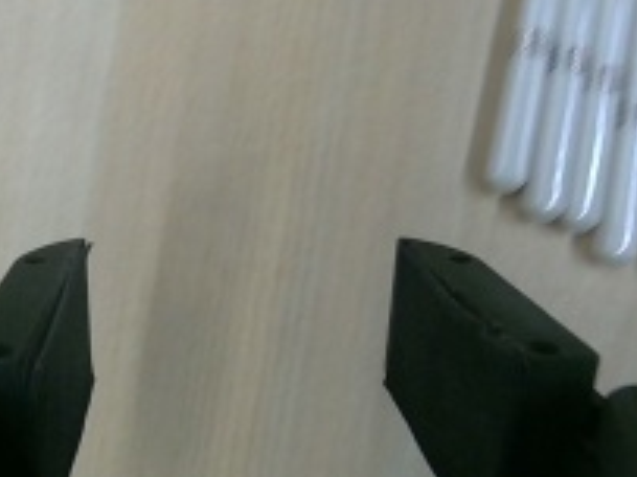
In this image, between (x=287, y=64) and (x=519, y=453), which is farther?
(x=287, y=64)

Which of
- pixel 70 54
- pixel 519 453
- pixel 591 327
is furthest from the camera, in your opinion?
pixel 591 327

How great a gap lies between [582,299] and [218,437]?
0.277 ft

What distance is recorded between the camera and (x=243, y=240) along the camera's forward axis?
14.7cm

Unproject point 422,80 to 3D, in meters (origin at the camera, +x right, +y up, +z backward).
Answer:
(0.021, 0.034, -0.152)

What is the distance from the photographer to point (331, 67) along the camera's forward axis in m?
0.148

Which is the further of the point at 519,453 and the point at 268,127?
the point at 268,127

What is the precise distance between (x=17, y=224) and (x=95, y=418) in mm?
46

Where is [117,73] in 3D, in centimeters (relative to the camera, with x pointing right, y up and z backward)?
(-4.3, 3.5, -14.0)

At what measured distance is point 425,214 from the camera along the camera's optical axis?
0.153m

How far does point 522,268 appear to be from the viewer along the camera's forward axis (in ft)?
0.516

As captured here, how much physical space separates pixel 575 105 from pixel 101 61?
9.8cm

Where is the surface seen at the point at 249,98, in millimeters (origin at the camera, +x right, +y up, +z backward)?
(-15, 30, -146)

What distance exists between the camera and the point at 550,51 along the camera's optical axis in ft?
0.488

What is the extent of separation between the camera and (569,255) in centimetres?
15.9

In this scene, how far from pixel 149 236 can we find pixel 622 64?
10.3 centimetres

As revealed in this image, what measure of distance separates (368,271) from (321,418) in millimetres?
34

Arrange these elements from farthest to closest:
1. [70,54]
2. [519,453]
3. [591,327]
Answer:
[591,327]
[70,54]
[519,453]

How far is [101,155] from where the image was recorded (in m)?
0.141

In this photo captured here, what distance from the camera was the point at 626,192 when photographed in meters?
0.152

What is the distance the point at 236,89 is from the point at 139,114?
2.1 cm

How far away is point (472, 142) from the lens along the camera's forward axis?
0.505 ft
